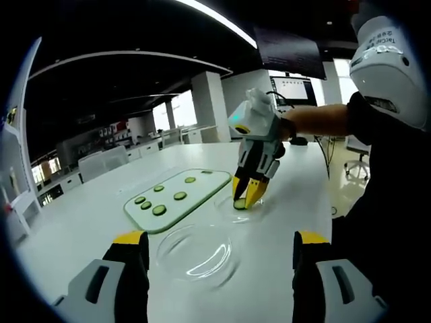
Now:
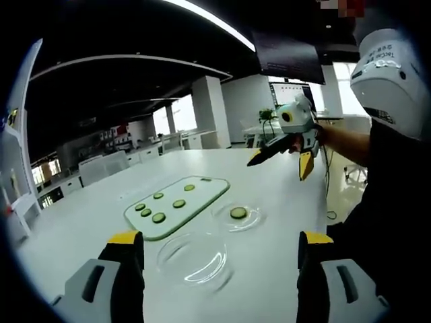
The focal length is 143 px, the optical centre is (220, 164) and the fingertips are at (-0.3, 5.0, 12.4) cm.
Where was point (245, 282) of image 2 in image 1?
[250, 276]
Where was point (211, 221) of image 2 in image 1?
[214, 213]
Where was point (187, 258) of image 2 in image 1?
[189, 250]
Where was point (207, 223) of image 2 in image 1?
[209, 214]
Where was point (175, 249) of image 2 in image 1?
[176, 242]
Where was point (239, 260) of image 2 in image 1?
[244, 253]
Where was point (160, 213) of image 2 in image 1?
[161, 206]
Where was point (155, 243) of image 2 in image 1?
[156, 236]
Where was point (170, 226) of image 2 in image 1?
[170, 218]
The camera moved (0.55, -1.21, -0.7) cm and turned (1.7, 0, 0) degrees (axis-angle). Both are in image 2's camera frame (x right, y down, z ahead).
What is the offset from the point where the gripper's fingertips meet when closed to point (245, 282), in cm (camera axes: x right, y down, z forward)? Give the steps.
In image 1: (250, 276)
Lens distortion: too large to triangulate
Depth by eye ≈ 13.0 cm
Right of the camera ≈ 3.2 cm
Down from the camera ≈ 14.8 cm
Offset = (right, down, depth) - fingertips = (3.2, 14.8, 13.0) - (-0.3, 5.0, 12.4) = (3.5, 9.8, 0.6) cm
Between the fingers? no
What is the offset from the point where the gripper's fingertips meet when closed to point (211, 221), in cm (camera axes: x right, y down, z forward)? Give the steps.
In image 1: (214, 213)
Lens distortion: small
With the camera's turn undone = (214, 213) rotated by (-1.7, 0, 0) degrees = (214, 218)
Shift in x = 214 - 211 = 3 px, too small to triangulate
Depth by eye ≈ 27.0 cm
Right of the camera ≈ -1.7 cm
Down from the camera ≈ 11.5 cm
Offset = (right, down, depth) - fingertips = (-1.7, 11.5, 27.0) - (-0.3, 5.0, 12.4) = (-1.4, 6.5, 14.6) cm
Between the fingers? no
